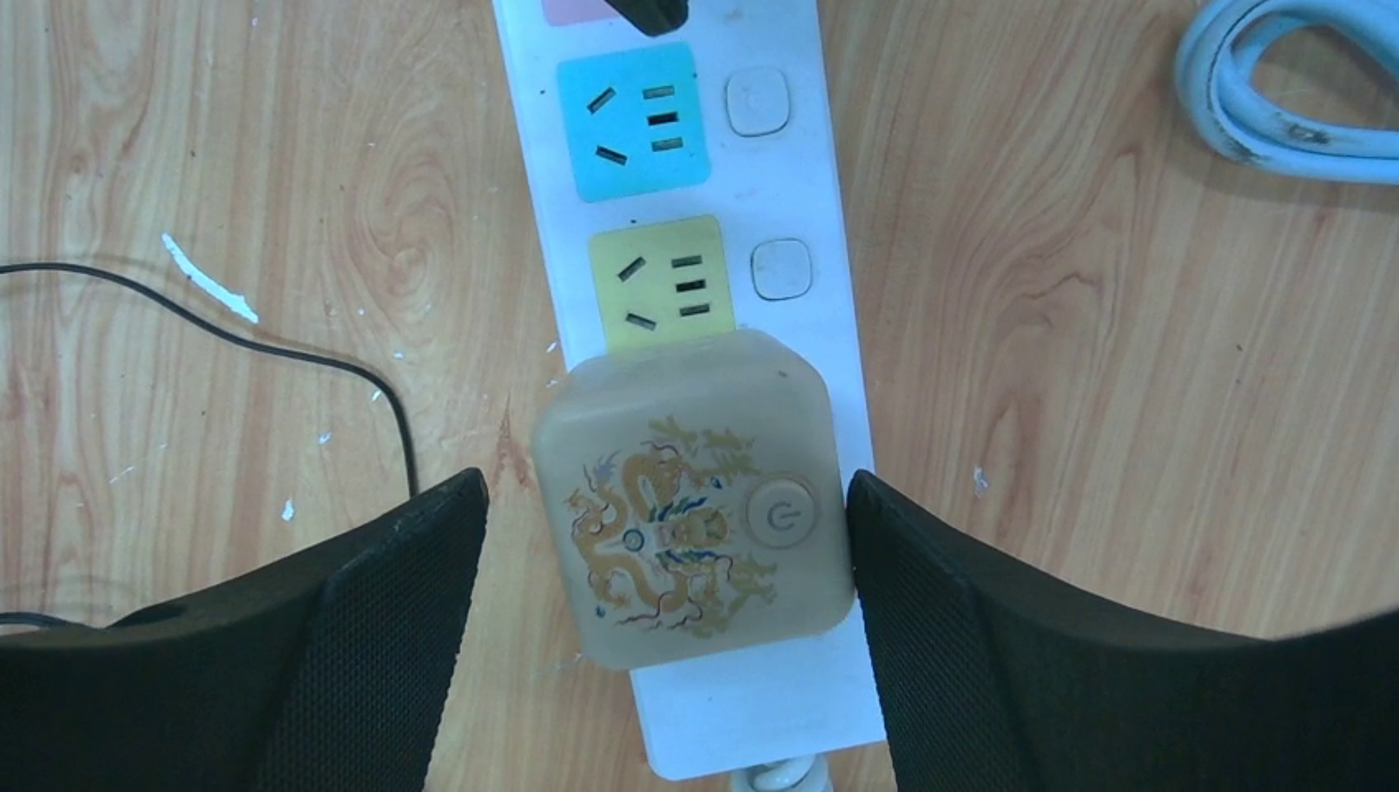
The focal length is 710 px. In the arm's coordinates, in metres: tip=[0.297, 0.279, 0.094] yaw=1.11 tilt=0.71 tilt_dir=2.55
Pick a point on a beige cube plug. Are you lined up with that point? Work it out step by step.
Beige cube plug: pixel (687, 469)
Going straight down, the gripper lands at: (665, 485)
Gap right in the image: about 0.004 m
Gap up in the image: about 0.008 m
Image right, in the arm's axes = (cos(yaw), sin(yaw)) = (cos(1.11), sin(1.11)) = (0.445, 0.896)
Image up, in the arm's axes = (-sin(yaw), cos(yaw)) = (-0.896, 0.445)
Move = gap right * image right + gap up * image up = 0.004 * (0.445, 0.896) + 0.008 * (-0.896, 0.445) = (-0.005, 0.007) m
Goal = tip + move = (0.297, 0.279) + (-0.005, 0.007) = (0.292, 0.286) m
Distance to move = sqrt((-0.005)^2 + 0.007^2) = 0.009 m
Lined up (within 0.02 m)? 0.009 < 0.02, so yes
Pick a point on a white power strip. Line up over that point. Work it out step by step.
White power strip: pixel (744, 708)
Going straight down, the gripper lands at: (665, 485)
Gap right in the image: about 0.026 m
Gap up in the image: about -0.081 m
Image right, in the arm's axes = (cos(yaw), sin(yaw)) = (cos(1.11), sin(1.11)) = (0.445, 0.896)
Image up, in the arm's axes = (-sin(yaw), cos(yaw)) = (-0.896, 0.445)
Move = gap right * image right + gap up * image up = 0.026 * (0.445, 0.896) + (-0.081) * (-0.896, 0.445) = (0.084, -0.013) m
Goal = tip + move = (0.297, 0.279) + (0.084, -0.013) = (0.381, 0.266) m
Distance to move = sqrt(0.084^2 + (-0.013)^2) = 0.085 m
Lined up already (within 0.02 m)? 0.085 >= 0.02, so no
